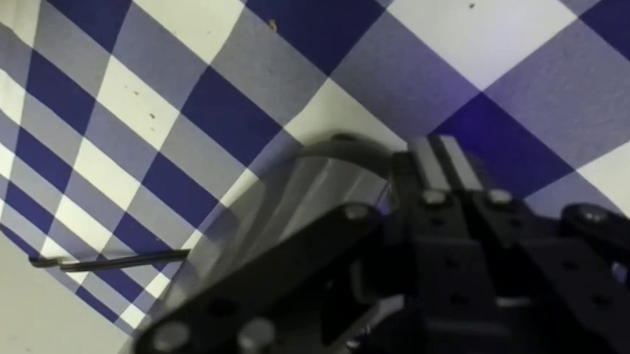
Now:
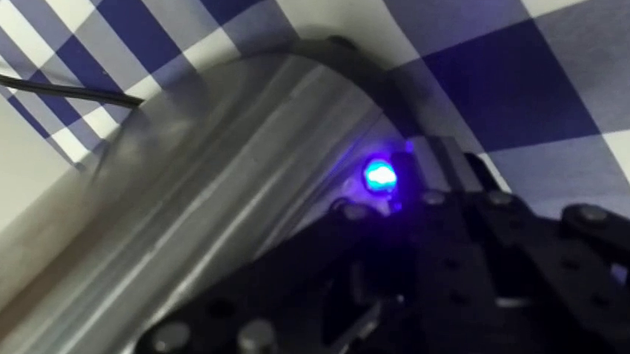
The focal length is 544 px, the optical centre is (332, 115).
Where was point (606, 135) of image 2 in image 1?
[579, 170]
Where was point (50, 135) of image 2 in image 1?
[119, 317]
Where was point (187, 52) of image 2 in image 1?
[222, 199]
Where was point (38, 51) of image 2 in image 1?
[98, 237]
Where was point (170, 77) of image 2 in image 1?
[210, 223]
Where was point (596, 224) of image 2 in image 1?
on the gripper
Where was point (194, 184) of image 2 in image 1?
hidden
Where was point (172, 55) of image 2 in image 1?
[211, 206]
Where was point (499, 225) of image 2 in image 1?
on the gripper
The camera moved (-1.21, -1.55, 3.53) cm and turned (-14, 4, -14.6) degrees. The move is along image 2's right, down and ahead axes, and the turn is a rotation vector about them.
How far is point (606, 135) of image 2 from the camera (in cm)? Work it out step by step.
In image 1: (579, 170)
Lens distortion: small
Without the rotation = (579, 170) rotated by (14, -4, 14.6) degrees = (529, 92)
Shift in x = 529 - 606 = -77 px
Pixels from centre = 529 - 332 = 197 px
Depth = (focal length * move right - pixels from centre * move ahead) / shift = (544 * (-1.21) - 197 * 3.53) / (-77) = (-658.24 - 695.41) / (-77) = -1353.65 / (-77) = 17.6 cm
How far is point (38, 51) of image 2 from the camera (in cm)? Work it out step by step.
In image 1: (98, 237)
Lens distortion: small
Without the rotation = (98, 237) rotated by (14, -4, 14.6) degrees = (48, 36)
Shift in y = 36 - 51 = -15 px
Pixels from centre = 36 - 115 = -79 px
Depth = (focal length * move down - pixels from centre * move ahead) / shift = (544 * (-1.55) - (-79) * 3.53) / (-15) = (-843.2 - (-278.87)) / (-15) = -564.33 / (-15) = 37.6 cm
